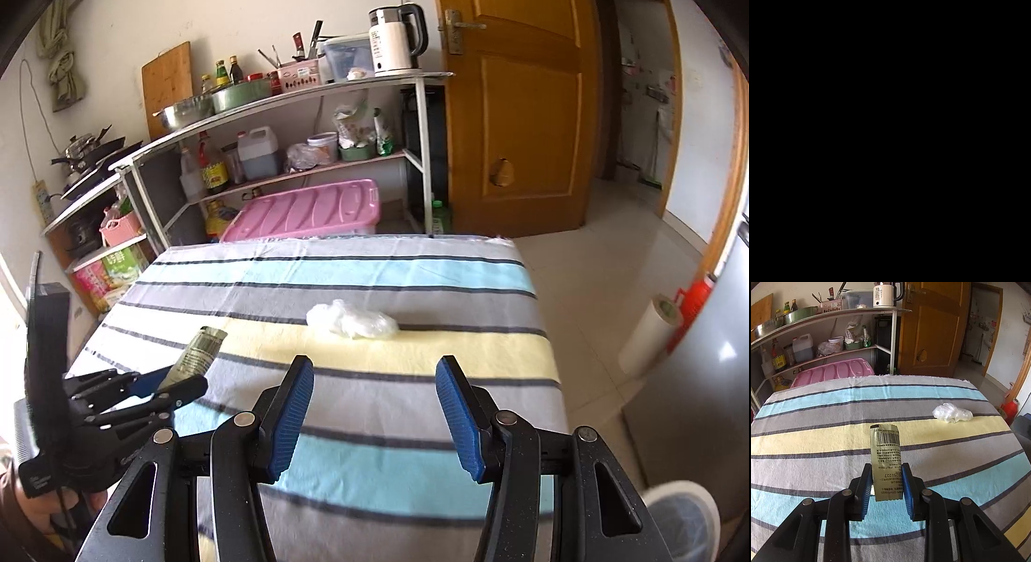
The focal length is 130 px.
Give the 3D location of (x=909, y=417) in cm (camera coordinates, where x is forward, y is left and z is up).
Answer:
(20.4, -2.9, 0.7)

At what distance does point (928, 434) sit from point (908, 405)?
2.67 inches

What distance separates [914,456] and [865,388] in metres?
0.171

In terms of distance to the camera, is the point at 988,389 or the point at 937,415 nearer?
the point at 937,415

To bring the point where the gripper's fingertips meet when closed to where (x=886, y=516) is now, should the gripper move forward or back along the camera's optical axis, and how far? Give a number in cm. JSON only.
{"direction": "back", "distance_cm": 2.3}

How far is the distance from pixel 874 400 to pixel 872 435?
113 mm

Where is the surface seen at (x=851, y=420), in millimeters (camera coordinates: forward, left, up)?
(192, 59, 2)

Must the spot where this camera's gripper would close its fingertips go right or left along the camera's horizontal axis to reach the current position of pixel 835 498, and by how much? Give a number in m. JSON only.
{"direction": "left", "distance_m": 0.030}

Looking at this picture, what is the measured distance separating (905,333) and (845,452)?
1.025m

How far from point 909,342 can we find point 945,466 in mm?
1052

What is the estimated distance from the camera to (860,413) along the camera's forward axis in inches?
8.04

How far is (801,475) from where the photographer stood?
124 millimetres

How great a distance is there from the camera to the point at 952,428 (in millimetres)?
194

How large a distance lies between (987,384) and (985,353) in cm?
144.3

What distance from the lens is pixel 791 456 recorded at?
140 millimetres

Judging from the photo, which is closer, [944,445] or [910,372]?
[944,445]

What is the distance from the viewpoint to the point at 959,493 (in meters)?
0.122

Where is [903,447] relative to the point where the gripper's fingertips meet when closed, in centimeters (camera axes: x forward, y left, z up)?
(3.8, -1.9, 1.3)

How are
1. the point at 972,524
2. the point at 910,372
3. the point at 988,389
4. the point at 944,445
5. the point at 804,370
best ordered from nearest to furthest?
the point at 972,524 < the point at 944,445 < the point at 804,370 < the point at 910,372 < the point at 988,389

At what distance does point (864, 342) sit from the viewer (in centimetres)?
92.4

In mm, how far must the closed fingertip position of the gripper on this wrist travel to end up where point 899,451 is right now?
22

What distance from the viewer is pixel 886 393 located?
24.9 cm

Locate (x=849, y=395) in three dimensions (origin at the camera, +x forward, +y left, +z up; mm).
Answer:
(240, 78, 51)

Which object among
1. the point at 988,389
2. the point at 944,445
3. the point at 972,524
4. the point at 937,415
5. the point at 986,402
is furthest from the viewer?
the point at 988,389

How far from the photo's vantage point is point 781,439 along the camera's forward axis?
0.515 ft

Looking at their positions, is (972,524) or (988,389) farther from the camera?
(988,389)

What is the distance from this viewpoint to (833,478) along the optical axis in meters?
0.128
